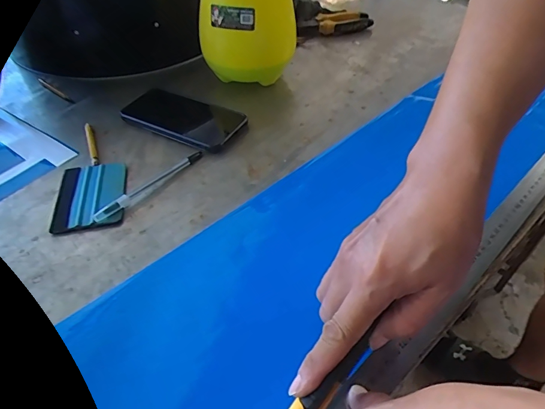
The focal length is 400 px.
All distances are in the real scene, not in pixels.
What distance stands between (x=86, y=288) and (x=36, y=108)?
0.346 metres

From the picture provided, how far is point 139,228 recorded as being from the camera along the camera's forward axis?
0.413m

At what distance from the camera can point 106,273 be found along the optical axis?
0.375 m

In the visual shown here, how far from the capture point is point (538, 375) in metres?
0.875

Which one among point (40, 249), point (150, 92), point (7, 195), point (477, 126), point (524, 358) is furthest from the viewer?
point (524, 358)

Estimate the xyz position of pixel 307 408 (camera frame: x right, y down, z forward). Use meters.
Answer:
(0.023, 0.132, 0.259)

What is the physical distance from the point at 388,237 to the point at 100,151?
1.269ft

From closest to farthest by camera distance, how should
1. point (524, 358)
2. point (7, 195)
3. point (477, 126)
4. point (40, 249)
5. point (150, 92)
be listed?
point (477, 126) → point (40, 249) → point (7, 195) → point (150, 92) → point (524, 358)

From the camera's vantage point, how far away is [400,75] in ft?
2.083

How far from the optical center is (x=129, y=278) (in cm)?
36.9

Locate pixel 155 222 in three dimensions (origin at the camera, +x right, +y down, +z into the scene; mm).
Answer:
(-123, 19, 419)

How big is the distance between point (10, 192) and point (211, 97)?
0.276 metres

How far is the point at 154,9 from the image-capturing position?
26.67 inches

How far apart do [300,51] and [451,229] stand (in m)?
0.514

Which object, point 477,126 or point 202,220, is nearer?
point 477,126

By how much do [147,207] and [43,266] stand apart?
0.114 metres

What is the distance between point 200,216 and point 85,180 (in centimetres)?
14.2

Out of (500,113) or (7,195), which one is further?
(7,195)

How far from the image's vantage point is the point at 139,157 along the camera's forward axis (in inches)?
19.28

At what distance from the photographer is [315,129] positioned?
531 mm

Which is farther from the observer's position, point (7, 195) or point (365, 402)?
point (7, 195)

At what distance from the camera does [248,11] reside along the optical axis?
1.659 ft

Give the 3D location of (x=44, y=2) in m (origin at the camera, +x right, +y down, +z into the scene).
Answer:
(-0.356, -0.315, 0.622)
